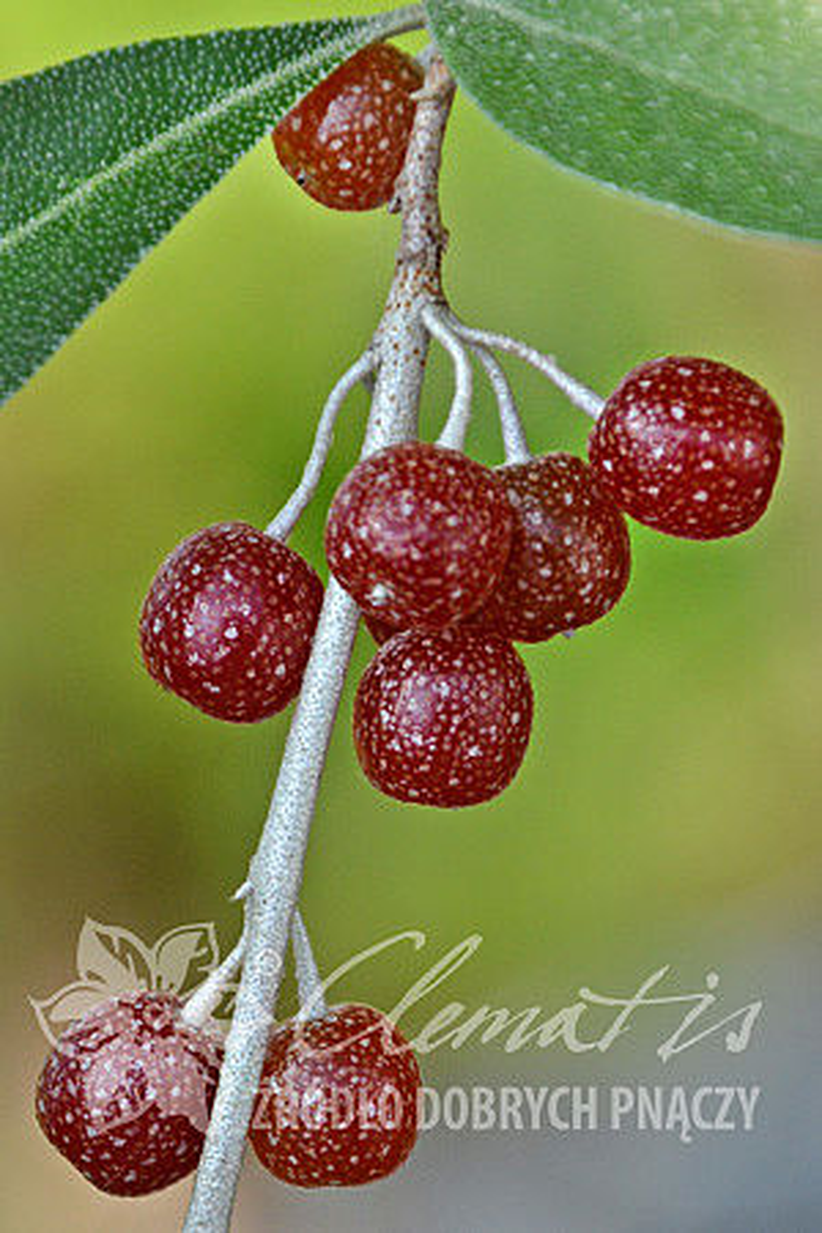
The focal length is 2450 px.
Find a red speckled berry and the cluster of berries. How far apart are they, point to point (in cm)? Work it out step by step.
Red speckled berry: pixel (689, 447), depth ≈ 9.8 cm
Cluster of berries: pixel (415, 694), depth ≈ 10.0 cm
Gap across the image ≈ 1.5 cm
Depth gap = 10.0 − 9.8 = 0.2 cm
Straight-line distance = √(gap across the image² + depth gap²) = √(1.5² + 0.2²) = 1.5 cm
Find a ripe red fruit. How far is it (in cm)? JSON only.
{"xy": [231, 623], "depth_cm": 10.2}
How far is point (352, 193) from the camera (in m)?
0.111
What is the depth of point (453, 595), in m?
0.095
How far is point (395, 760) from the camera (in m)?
0.102
